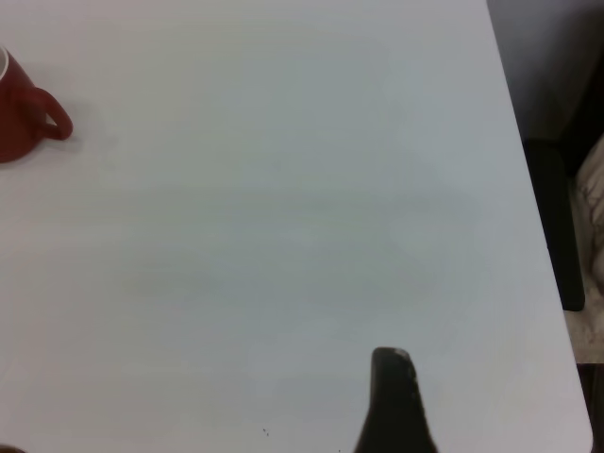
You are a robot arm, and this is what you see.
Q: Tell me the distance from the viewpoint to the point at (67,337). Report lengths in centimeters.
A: Around 48.5 cm
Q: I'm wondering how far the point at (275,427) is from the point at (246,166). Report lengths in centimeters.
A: Around 24.9 cm
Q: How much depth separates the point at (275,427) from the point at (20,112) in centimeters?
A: Around 7.2 cm
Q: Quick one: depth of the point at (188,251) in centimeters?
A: Around 52.4 cm
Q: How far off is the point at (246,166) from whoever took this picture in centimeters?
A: Around 56.9 cm
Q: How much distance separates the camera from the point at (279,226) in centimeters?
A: Around 53.7 cm
